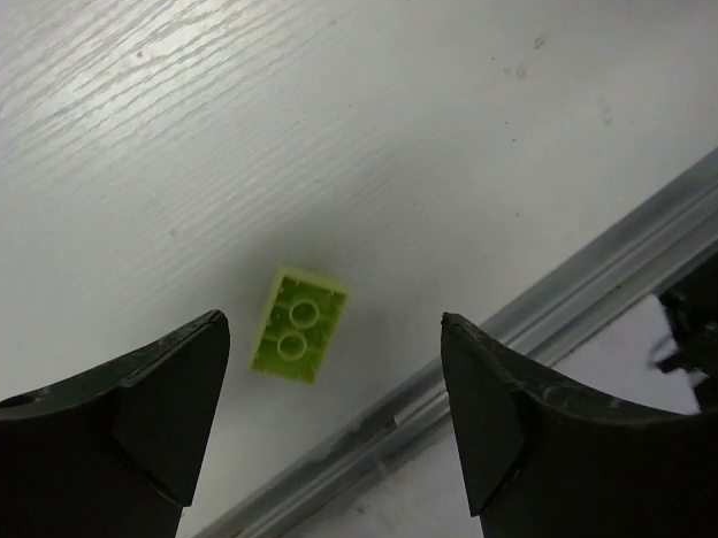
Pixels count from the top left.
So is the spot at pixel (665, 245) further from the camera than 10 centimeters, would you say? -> yes
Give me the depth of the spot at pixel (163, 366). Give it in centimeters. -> ~9.8 centimeters
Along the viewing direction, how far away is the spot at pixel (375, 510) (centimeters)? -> ~25.9 centimeters
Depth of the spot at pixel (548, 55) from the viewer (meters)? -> ~0.216 meters
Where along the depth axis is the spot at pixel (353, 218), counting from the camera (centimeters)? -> ~21.5 centimeters
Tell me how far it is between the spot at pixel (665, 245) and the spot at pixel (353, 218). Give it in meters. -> ~0.185 meters
